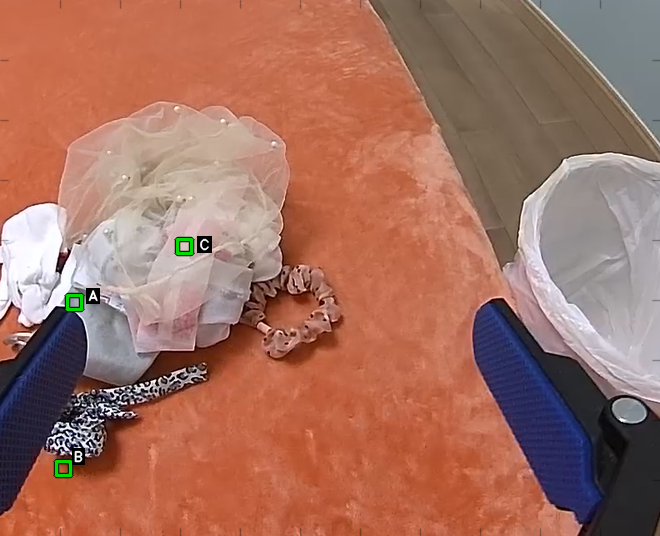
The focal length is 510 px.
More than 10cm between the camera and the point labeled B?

yep

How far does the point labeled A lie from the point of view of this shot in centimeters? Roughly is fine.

32

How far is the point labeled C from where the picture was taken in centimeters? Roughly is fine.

34

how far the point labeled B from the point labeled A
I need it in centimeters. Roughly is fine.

12

